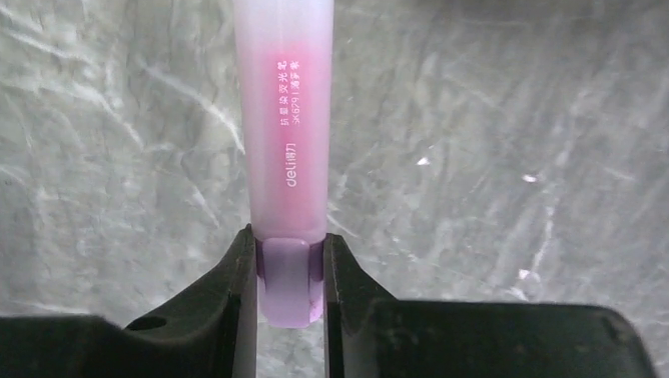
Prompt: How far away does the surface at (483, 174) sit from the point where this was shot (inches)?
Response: 9.1

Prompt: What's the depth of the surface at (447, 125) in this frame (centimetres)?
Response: 20.9

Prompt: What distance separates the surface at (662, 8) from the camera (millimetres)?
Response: 207

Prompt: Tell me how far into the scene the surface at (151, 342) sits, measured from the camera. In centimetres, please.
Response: 4.4

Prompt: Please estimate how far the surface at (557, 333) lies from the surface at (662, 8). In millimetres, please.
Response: 239

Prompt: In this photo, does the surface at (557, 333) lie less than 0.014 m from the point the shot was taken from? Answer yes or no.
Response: No

